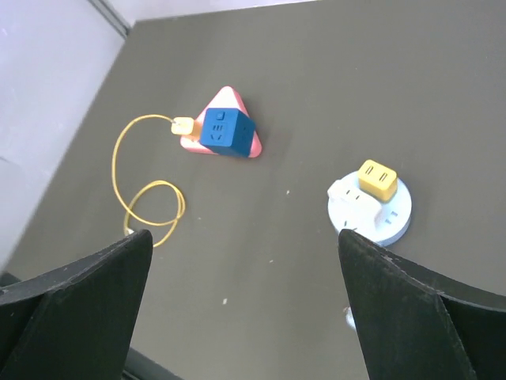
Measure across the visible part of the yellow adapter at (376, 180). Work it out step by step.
Actual span ~ 5.1 cm
Edges: (357, 171), (396, 190)
Span in the image = sqrt((396 - 357)**2 + (190 - 171)**2) = 43 px
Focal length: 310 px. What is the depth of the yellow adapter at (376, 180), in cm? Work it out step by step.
Distance from the camera = focal length * actual span / span in the image = 310 * 5.1 / 43 = 36.8 cm
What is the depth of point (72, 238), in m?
0.626
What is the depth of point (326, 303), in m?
0.396
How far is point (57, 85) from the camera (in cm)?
76.3
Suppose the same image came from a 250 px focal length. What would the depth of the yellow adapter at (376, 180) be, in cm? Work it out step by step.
Distance from the camera = focal length * actual span / span in the image = 250 * 5.1 / 43 = 29.7 cm
